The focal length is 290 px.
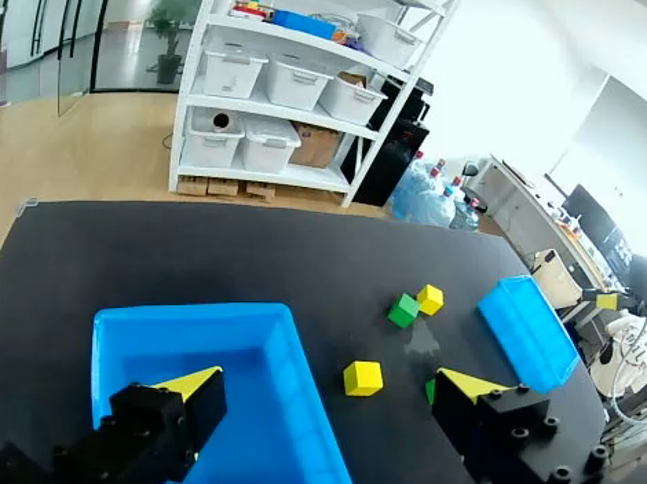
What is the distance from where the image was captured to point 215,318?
22.3cm

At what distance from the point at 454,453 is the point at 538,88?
3.572 meters

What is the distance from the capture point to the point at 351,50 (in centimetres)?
118.0

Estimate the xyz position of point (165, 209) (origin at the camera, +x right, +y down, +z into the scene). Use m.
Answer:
(-0.222, -0.050, 0.366)

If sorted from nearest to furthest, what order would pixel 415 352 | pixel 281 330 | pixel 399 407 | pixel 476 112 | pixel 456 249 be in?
pixel 281 330, pixel 399 407, pixel 415 352, pixel 456 249, pixel 476 112

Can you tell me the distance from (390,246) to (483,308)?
214 mm

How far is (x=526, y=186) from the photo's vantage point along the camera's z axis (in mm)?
2245

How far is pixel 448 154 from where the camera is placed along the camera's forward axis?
2.675 meters

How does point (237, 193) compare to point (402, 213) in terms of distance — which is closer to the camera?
point (237, 193)

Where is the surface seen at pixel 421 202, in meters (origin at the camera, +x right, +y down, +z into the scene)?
(0.640, -0.264, 1.813)

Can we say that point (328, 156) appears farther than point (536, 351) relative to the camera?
Yes

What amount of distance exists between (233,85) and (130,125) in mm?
1273

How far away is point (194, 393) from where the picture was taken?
78 mm

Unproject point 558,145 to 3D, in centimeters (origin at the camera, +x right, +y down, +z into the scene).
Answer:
(313.7, -140.7, 280.6)

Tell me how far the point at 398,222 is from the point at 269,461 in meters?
0.500

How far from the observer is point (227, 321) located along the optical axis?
23.1 cm

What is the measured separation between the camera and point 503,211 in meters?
3.006

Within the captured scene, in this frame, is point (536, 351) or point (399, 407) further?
point (536, 351)

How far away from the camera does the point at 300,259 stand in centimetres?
40.0

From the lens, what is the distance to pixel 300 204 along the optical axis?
177.3cm

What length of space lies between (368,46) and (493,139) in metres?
2.116

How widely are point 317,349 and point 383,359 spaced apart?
0.087 m

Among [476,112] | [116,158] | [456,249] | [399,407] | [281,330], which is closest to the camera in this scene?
[281,330]
